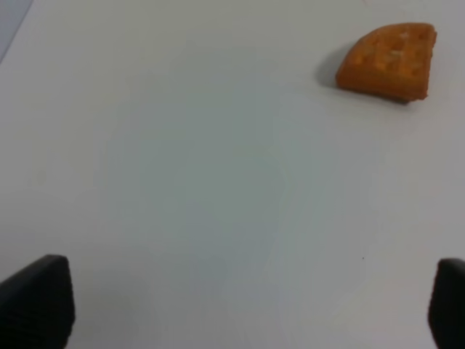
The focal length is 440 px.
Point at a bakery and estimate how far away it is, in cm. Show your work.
Position in the image: (387, 61)
Opposite edges: (347, 52), (430, 66)
Size in the image = √((430 − 347)² + (66 − 52)²) = 84 px
True size ≈ 7.7 cm
Depth = focal length × true size / size in the image = 440 × 7.7 / 84 = 40.3 cm
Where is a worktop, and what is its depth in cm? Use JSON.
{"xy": [181, 182], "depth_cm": 41.0}
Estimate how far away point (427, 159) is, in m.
0.42
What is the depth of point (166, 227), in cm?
38.6
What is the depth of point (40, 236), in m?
0.38
